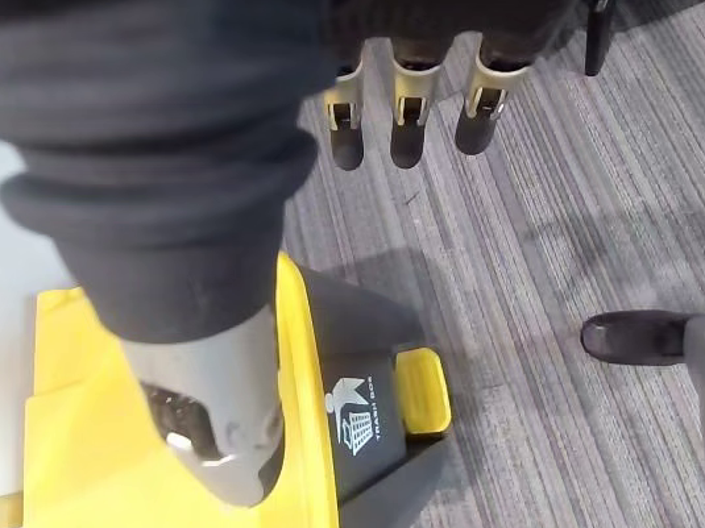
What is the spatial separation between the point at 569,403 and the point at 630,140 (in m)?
0.398

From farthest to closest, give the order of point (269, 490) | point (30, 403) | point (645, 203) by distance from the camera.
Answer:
point (645, 203) > point (30, 403) > point (269, 490)

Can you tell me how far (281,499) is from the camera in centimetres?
26.4

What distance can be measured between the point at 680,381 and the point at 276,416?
625 mm

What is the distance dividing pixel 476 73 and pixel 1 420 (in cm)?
54.0

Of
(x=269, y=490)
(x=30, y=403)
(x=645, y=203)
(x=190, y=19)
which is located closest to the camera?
(x=190, y=19)

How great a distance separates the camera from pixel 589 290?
1.884 ft

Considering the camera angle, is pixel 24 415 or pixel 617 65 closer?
pixel 24 415

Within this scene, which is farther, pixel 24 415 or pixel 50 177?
pixel 24 415

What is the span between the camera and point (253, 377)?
62 mm

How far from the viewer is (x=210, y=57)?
1.53 inches

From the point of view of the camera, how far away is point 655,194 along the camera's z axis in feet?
1.853

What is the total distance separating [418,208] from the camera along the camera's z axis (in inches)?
28.63

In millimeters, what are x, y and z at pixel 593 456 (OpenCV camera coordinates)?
(321, 256, 530)

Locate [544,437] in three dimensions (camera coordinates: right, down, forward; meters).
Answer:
(0.270, 0.244, 0.559)

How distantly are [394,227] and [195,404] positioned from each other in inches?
27.46

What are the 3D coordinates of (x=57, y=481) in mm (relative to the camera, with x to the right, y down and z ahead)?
(-281, 207, 370)

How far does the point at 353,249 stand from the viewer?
2.548ft

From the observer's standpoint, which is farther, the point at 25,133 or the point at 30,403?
the point at 30,403

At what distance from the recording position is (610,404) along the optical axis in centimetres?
53.3

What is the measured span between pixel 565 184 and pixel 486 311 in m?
0.231

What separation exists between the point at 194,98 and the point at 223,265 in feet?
0.066

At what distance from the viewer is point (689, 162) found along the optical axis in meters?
0.555
